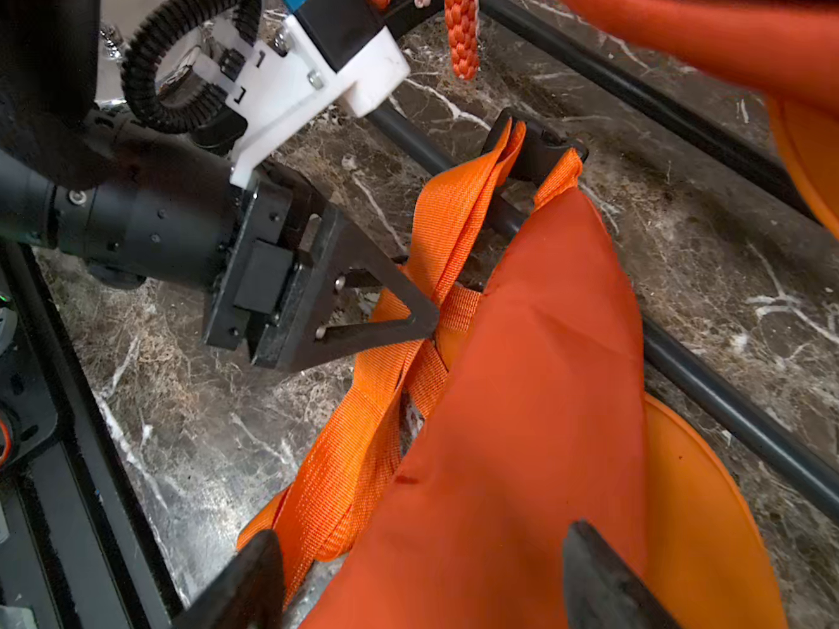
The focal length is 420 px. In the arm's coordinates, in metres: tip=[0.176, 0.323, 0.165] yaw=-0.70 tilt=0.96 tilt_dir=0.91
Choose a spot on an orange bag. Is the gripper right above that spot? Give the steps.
Orange bag: at (528, 389)
Going straight down, the gripper lands at: (440, 550)
Gap right in the image ≈ 0.044 m
Gap up in the image ≈ 0.064 m
Image right, in the arm's axes = (cos(yaw), sin(yaw)) = (cos(-0.70), sin(-0.70)) = (0.765, -0.644)
Image up, in the arm's axes = (-sin(yaw), cos(yaw)) = (0.644, 0.765)
Move = gap right × image right + gap up × image up = 0.044 × (0.765, -0.644) + 0.064 × (0.644, 0.765) = (0.075, 0.021) m
New position = tip + move = (0.176, 0.323) + (0.075, 0.021) = (0.251, 0.344) m
Length of the move = √(0.075² + 0.021²) = 0.078 m
Lined up (within 0.02 m)? 0.078 ≥ 0.02, so no
